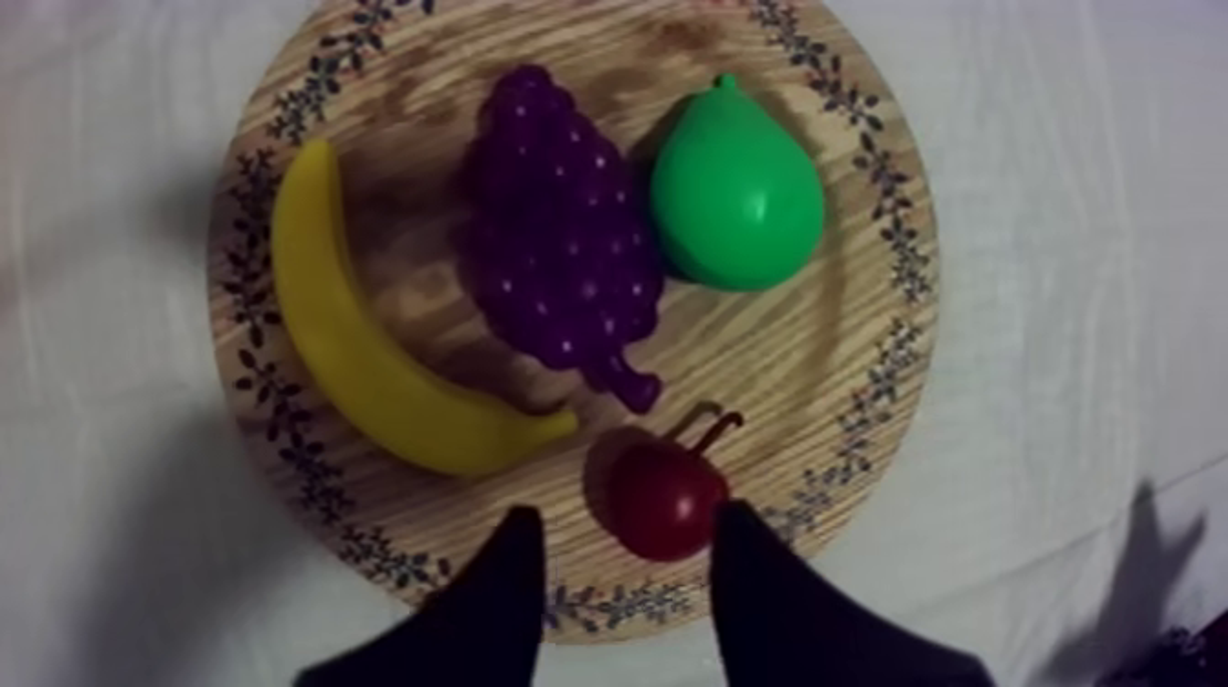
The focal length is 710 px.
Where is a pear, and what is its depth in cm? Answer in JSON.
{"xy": [735, 190], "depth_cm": 24.5}
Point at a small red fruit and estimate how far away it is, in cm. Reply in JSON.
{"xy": [662, 497], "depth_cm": 27.1}
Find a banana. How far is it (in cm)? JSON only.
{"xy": [366, 348], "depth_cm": 25.1}
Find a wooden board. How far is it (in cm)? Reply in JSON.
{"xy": [834, 393], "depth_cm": 31.1}
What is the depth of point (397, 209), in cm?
28.3
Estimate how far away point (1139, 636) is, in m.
0.372
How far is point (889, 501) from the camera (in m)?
0.329
